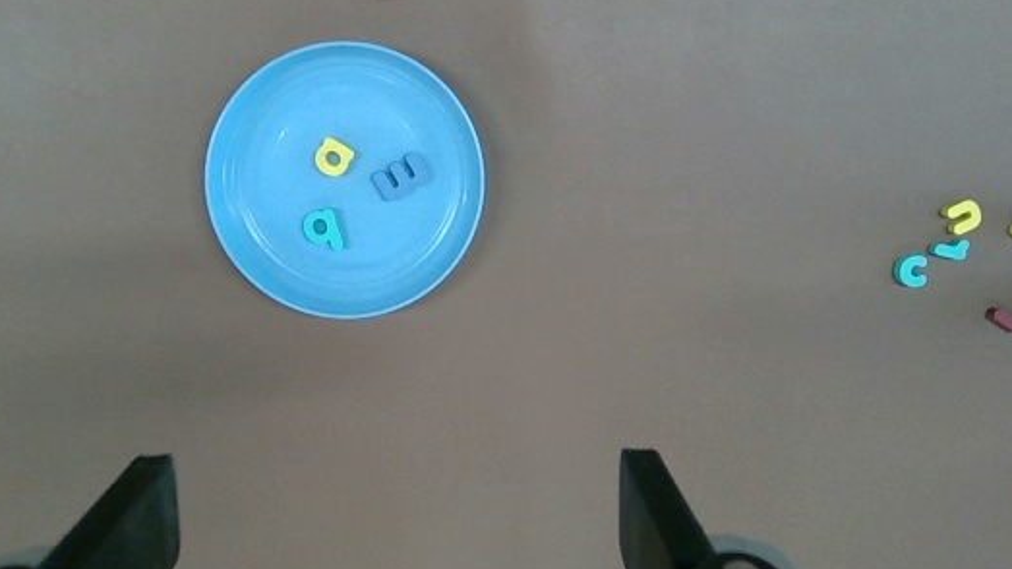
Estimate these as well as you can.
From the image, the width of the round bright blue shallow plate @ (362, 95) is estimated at 197 millimetres.
